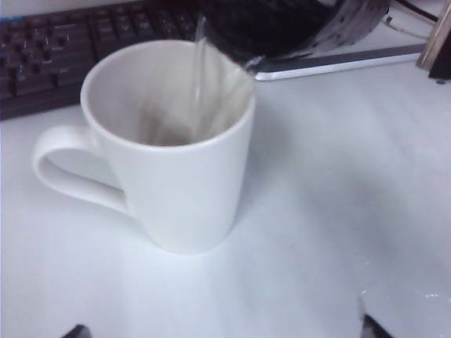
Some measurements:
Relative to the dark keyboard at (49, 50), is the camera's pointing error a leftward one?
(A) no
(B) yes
A
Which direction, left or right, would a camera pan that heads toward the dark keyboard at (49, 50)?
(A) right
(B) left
B
